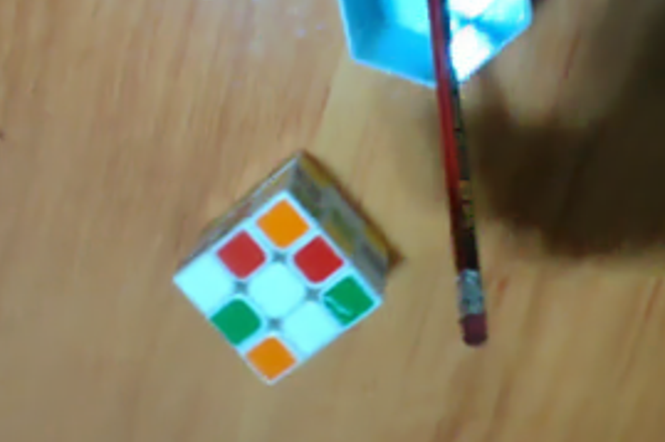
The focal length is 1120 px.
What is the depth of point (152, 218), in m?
0.454
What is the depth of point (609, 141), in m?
0.427
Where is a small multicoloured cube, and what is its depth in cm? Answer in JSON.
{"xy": [280, 277], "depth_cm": 39.8}
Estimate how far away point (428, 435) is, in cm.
48.0
